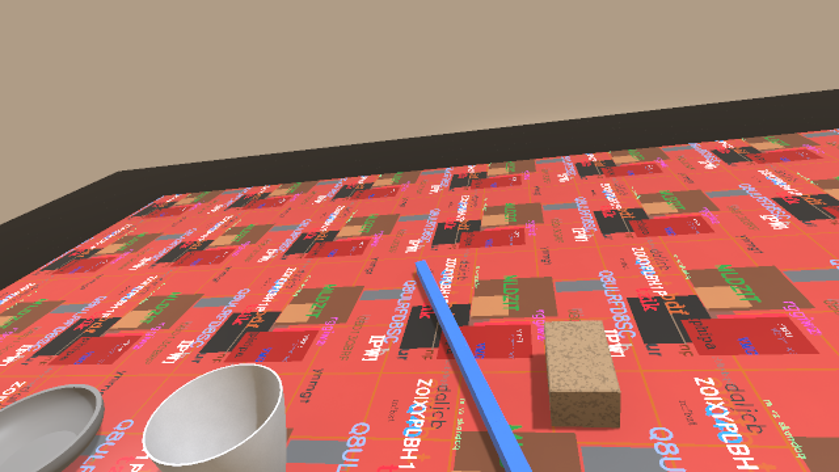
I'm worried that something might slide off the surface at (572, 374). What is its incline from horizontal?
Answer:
roughly 0 deg
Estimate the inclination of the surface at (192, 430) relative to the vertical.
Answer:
roughly 13 deg
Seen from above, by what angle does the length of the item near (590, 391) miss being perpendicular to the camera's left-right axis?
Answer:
roughly 14 deg
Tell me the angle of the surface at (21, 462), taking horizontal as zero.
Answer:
roughly 0 deg
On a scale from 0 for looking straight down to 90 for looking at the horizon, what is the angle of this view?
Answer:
roughly 65 deg
